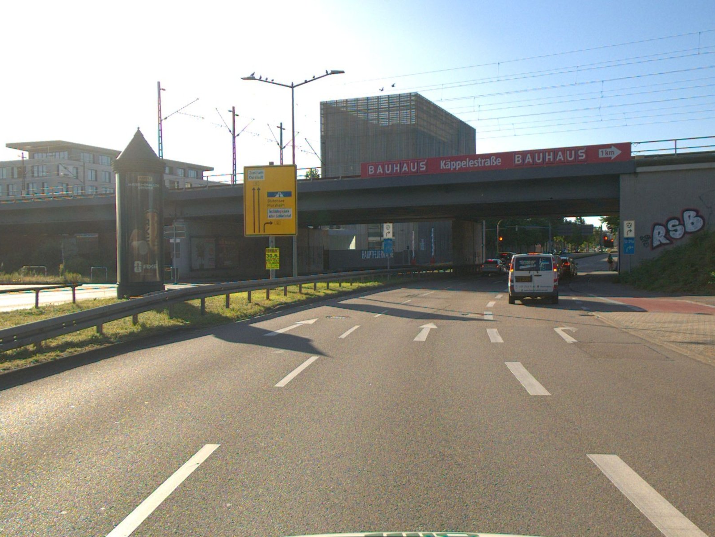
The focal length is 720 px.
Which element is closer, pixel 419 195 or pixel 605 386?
pixel 605 386

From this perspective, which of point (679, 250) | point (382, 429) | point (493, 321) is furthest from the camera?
point (679, 250)

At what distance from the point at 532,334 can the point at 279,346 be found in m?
6.33

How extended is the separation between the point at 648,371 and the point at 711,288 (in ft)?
76.8

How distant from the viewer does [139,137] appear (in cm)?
2426

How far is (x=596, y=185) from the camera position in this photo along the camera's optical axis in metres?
44.2

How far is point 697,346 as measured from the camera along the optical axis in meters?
14.2

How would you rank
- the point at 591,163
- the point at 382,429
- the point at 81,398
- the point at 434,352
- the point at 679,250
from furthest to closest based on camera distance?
the point at 591,163 → the point at 679,250 → the point at 434,352 → the point at 81,398 → the point at 382,429

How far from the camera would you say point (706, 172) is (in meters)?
39.3

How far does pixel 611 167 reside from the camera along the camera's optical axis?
41.7 meters

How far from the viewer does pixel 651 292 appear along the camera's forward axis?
34.2 m

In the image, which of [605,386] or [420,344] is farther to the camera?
[420,344]

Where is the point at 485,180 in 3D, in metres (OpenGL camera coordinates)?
(8.10, 5.32, -45.51)

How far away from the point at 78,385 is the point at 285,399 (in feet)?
9.28

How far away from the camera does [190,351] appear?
13.0m

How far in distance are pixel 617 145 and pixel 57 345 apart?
1431 inches

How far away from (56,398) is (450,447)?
184 inches

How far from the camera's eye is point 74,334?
40.2ft

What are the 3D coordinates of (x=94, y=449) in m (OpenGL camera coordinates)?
(-2.17, -1.42, -6.04)

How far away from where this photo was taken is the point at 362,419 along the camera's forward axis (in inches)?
293

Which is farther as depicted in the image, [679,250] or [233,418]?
[679,250]

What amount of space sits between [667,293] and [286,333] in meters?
23.1

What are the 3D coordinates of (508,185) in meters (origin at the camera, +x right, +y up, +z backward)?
(9.91, 5.20, -47.01)
